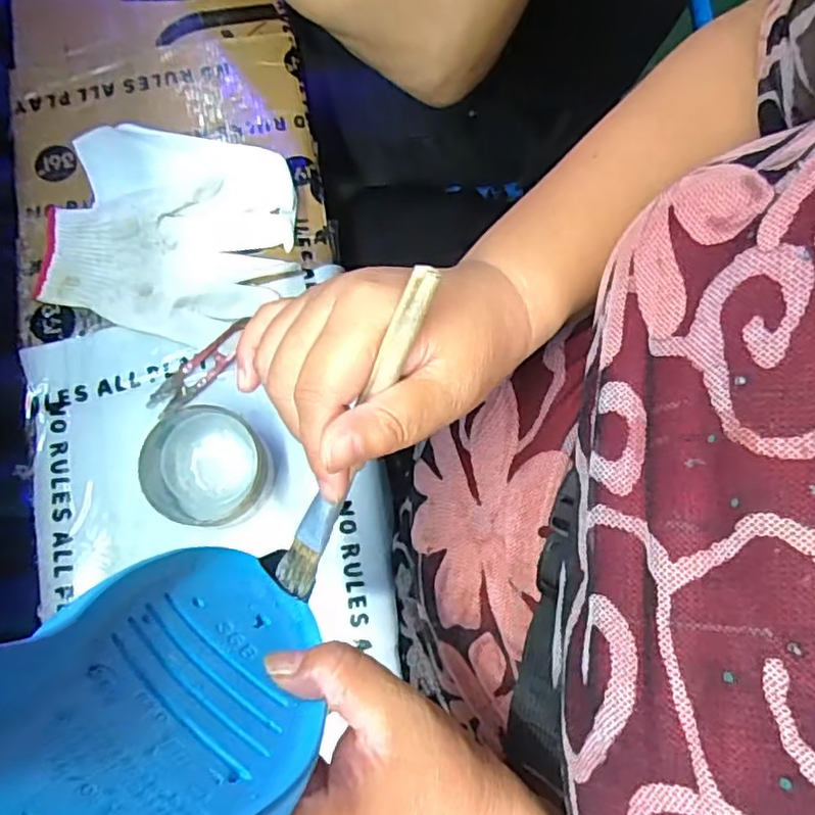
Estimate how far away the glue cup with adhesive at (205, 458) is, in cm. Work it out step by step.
Edges: (137, 467), (272, 468)
Real size ≈ 9.7 cm
Size in pixels = √((272 - 137)² + (468 - 467)²) = 135 px
Focal length ≈ 640 px
Depth = focal length × real size / size in pixels = 640 × 9.7 / 135 = 46.0 cm
